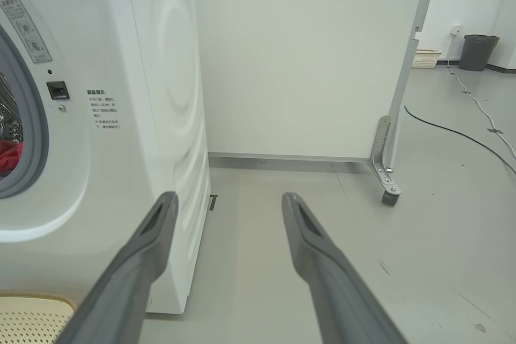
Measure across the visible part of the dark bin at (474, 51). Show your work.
Physical size ≈ 22.3 cm
Edges: (462, 49), (490, 55)
Apparent size = √((490 - 462)² + (55 - 49)²) = 29 px
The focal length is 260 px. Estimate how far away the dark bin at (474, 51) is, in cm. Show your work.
Depth = focal length × physical size / apparent size = 260 × 22.3 / 29 = 199.9 cm
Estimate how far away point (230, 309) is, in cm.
57.5
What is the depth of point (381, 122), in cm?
84.8
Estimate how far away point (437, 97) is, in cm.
171.9
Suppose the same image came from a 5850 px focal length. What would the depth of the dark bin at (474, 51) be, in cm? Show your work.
Depth = focal length × physical size / apparent size = 5850 × 22.3 / 29 = 4498.4 cm
